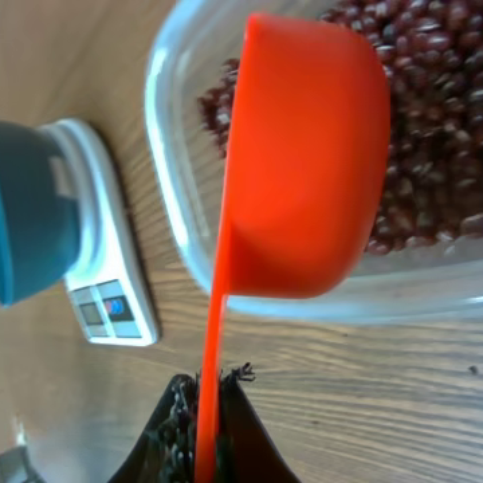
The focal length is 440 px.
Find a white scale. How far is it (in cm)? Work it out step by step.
Location: (103, 279)
Edge pixels: (61, 121), (121, 344)
Size in pixels = √((121 − 61)² + (344 − 121)²) = 231 px
Actual size ≈ 21.1 cm
Distance from the camera = focal length × actual size ÷ size in pixels = 440 × 21.1 ÷ 231 = 40.2 cm
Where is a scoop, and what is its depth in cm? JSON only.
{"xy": [309, 122], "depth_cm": 8.9}
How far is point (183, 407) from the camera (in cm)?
7.7
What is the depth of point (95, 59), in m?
0.380
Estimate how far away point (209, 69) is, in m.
0.175
